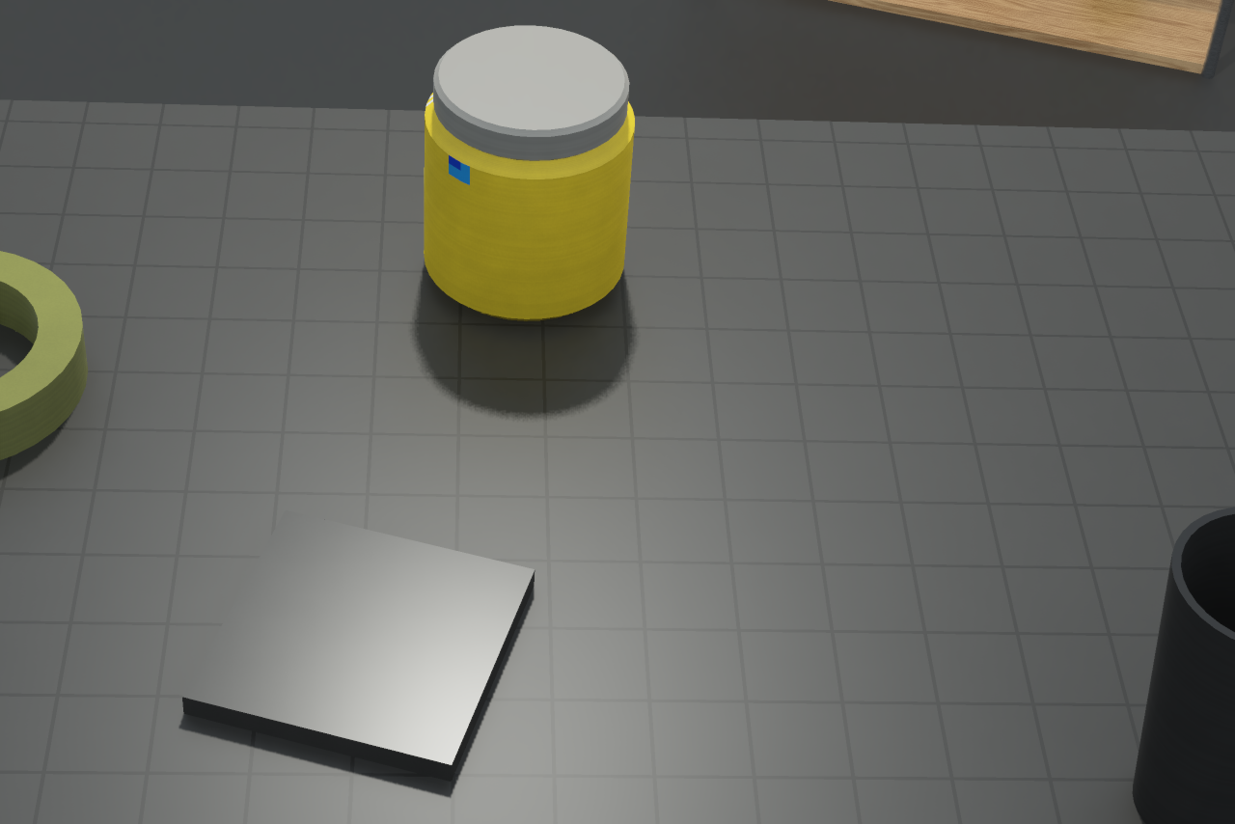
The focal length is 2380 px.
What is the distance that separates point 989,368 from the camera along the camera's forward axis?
0.997 meters

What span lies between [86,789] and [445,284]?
0.944 ft

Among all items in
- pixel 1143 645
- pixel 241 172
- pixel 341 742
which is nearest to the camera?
pixel 341 742

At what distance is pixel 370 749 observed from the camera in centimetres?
81.6

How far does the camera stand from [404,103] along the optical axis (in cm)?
255.7

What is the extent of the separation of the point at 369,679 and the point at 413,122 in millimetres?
353

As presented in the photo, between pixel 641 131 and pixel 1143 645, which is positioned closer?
pixel 1143 645

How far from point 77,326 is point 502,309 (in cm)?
17.3

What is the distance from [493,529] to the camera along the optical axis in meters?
0.908

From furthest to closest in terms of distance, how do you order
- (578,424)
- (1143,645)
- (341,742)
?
1. (578,424)
2. (1143,645)
3. (341,742)

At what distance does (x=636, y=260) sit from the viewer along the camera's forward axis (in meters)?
1.037

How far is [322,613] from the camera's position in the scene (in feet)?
2.817

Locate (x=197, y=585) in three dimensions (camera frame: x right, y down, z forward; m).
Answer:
(-0.155, 0.064, 0.877)

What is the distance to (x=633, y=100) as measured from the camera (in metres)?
2.587

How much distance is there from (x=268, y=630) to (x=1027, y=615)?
0.280 meters

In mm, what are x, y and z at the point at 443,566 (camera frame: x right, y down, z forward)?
(-64, 57, 879)

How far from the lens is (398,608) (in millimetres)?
863

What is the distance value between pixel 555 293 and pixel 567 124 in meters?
0.080

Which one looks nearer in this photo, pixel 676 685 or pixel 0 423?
pixel 676 685

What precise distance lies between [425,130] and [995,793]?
13.96 inches

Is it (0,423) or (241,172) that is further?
(241,172)

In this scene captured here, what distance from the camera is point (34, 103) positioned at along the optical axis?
1099 mm

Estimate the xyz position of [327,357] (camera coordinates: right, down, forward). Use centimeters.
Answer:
(-11.9, -2.2, 97.7)
